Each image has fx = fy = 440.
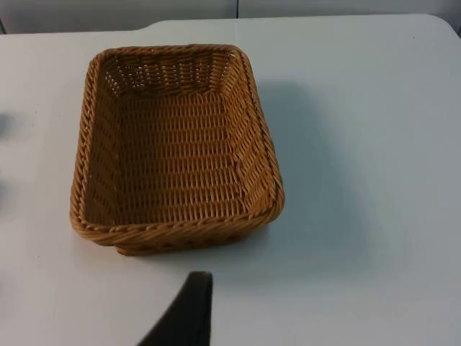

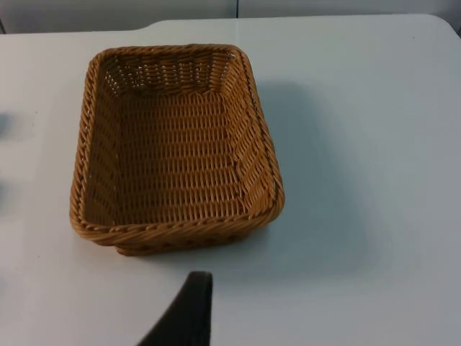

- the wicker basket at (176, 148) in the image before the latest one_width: 19.8cm
